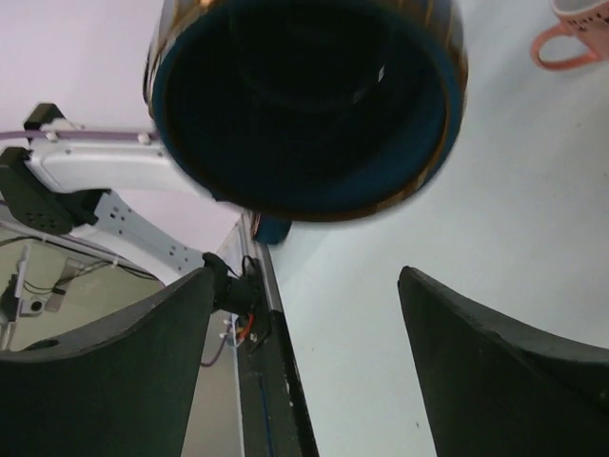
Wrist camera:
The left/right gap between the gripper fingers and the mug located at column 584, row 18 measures 8 in to the right.
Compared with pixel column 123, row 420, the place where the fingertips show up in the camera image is higher.
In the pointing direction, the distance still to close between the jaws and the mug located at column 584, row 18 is 8 in.
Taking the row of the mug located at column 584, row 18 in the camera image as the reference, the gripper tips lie below it.
